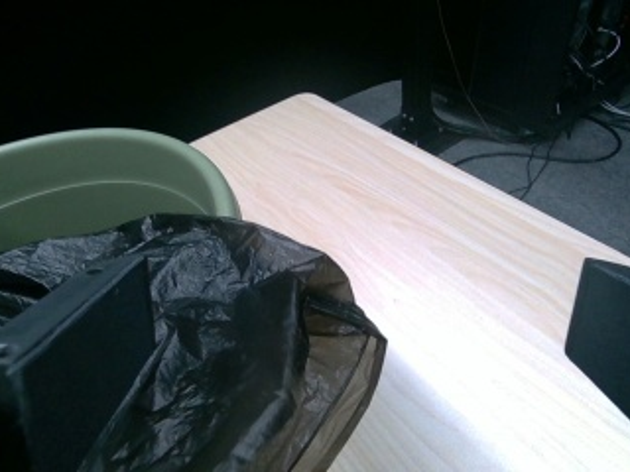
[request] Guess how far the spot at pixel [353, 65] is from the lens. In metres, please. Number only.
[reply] 1.46
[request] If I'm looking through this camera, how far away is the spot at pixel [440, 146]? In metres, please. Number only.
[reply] 1.69
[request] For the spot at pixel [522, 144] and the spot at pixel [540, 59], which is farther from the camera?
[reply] spot at pixel [522, 144]
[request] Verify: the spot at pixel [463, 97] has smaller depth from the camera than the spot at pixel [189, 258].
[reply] nope
